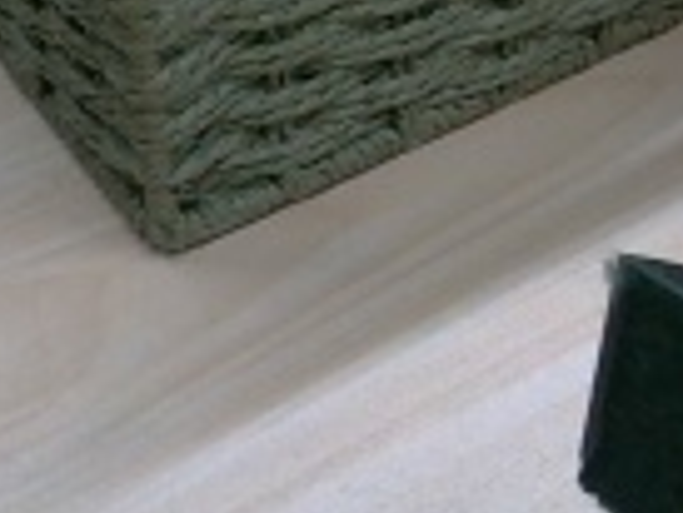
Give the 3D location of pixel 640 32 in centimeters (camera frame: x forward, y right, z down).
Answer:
(27.5, 6.7, -5.2)

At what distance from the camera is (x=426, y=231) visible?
0.768 ft

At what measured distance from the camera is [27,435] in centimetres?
19.5

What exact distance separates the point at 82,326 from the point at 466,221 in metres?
0.082

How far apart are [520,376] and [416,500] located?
33 millimetres

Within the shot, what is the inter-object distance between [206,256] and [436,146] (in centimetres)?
5.9

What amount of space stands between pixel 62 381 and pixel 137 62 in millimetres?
63

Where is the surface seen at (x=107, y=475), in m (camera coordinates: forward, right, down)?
(0.190, -0.042, 0.039)

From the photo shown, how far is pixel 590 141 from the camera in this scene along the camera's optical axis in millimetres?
254

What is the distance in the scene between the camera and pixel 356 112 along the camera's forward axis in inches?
9.14

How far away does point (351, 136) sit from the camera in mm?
236

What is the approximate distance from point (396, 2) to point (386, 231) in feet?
0.153

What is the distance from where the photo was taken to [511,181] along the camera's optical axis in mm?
245

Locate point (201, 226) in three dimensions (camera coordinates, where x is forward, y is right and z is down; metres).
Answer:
(0.225, -0.029, -0.006)

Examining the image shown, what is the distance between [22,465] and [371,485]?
0.062 m

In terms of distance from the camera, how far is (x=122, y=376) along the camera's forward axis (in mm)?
205

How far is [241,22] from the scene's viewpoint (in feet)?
0.662

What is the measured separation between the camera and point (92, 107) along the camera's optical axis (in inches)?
8.83
